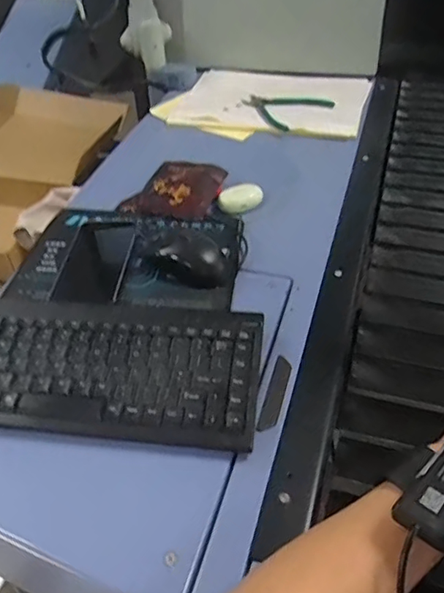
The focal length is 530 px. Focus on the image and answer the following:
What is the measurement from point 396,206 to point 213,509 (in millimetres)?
459

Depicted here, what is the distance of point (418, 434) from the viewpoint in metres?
0.440

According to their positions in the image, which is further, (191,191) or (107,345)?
(191,191)

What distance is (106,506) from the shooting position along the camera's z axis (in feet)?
1.300

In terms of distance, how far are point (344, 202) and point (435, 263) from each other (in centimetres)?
14.4

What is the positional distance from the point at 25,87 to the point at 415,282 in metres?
1.200

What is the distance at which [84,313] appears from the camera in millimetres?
521

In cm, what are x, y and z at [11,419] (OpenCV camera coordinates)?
(-18.0, 10.5, 43.4)

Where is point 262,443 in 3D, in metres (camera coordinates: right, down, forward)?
(0.033, 0.120, 0.428)

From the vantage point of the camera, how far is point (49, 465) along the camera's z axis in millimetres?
412

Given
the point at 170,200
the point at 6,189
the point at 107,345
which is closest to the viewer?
the point at 107,345

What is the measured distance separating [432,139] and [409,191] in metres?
0.164

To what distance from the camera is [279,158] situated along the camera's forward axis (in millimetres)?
790

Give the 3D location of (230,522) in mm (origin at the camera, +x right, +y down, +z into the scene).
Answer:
(6, 173, 395)

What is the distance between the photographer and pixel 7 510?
39.1 cm

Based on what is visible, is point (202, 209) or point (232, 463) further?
point (202, 209)

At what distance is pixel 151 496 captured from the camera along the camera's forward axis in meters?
0.399

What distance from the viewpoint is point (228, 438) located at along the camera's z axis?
0.414 metres

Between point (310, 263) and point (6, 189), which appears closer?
point (310, 263)

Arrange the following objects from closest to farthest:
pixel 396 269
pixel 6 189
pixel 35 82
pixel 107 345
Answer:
pixel 107 345
pixel 396 269
pixel 6 189
pixel 35 82

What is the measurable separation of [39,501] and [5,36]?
140.5 cm

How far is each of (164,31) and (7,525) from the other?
0.872m

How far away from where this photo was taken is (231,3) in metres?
1.219
